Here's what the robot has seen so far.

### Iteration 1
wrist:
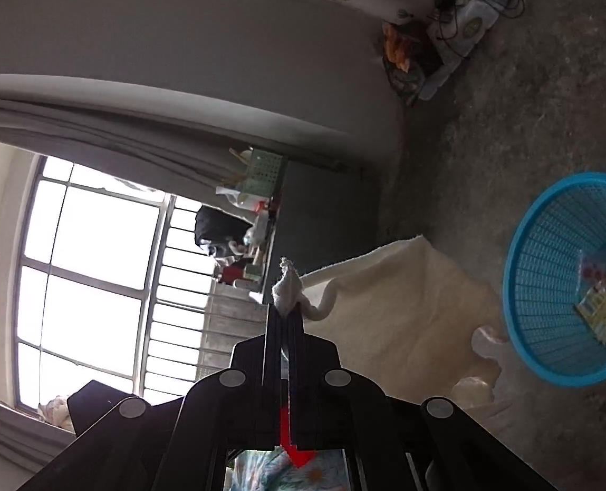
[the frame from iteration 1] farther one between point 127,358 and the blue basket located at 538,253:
point 127,358
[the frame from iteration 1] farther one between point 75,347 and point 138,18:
point 75,347

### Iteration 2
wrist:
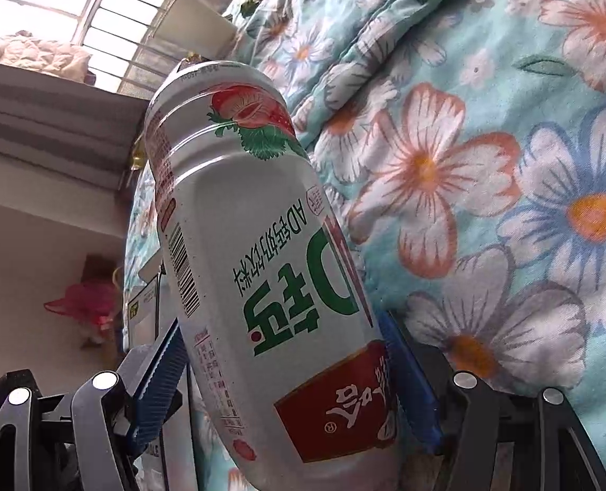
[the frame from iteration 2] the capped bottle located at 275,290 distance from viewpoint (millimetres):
71
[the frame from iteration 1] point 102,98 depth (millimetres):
1086
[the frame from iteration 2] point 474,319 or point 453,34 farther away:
point 453,34
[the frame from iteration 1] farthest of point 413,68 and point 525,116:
point 413,68
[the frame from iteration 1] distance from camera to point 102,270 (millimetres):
2322
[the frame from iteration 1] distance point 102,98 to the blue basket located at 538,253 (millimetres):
1527
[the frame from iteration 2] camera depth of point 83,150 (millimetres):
1232
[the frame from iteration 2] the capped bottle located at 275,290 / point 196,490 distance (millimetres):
222
